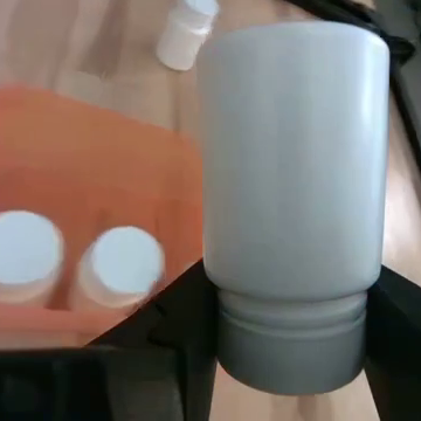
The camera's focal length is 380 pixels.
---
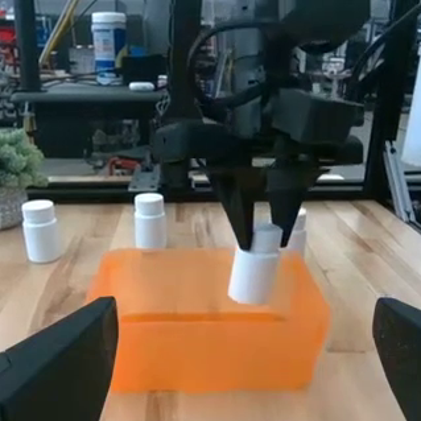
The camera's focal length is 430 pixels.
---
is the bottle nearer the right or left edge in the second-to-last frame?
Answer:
right
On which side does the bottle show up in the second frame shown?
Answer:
left
